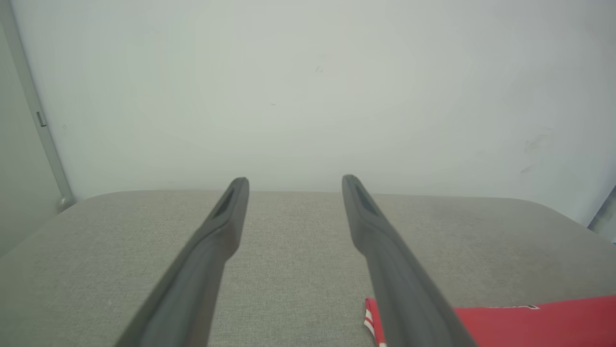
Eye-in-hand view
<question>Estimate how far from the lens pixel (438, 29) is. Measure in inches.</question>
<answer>22.7</answer>
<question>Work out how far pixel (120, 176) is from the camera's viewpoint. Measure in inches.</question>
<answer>25.6</answer>
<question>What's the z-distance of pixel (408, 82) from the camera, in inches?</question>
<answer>24.5</answer>
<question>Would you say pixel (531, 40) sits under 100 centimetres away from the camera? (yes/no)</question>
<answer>yes</answer>
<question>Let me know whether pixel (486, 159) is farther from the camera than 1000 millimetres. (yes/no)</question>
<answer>no</answer>
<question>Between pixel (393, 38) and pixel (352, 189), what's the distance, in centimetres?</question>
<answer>60.9</answer>
